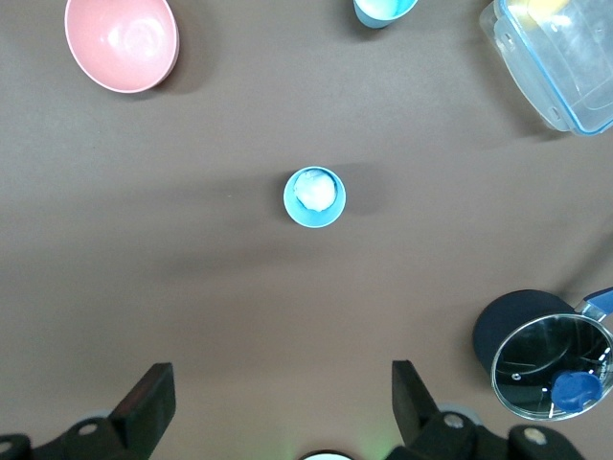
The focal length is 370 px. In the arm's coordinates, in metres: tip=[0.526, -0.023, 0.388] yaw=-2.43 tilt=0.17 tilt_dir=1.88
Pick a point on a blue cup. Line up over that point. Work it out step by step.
Blue cup: pixel (313, 219)
Spot straight below the gripper: (316, 202)
Gap right in the image ≈ -0.003 m
Gap up in the image ≈ -0.022 m
Image right, in the arm's axes = (cos(yaw), sin(yaw)) = (cos(-2.43), sin(-2.43)) = (-0.757, -0.653)
Image up, in the arm's axes = (-sin(yaw), cos(yaw)) = (0.653, -0.757)
Move = gap right × image right + gap up × image up = -0.003 × (-0.757, -0.653) + (-0.022) × (0.653, -0.757) = (-0.012, 0.019) m
New position = tip + move = (0.526, -0.023) + (-0.012, 0.019) = (0.514, -0.004) m
Length of the move = √((-0.012)² + 0.019²) = 0.022 m
Lined up before the move (within 0.02 m)? 0.022 ≥ 0.02, so no
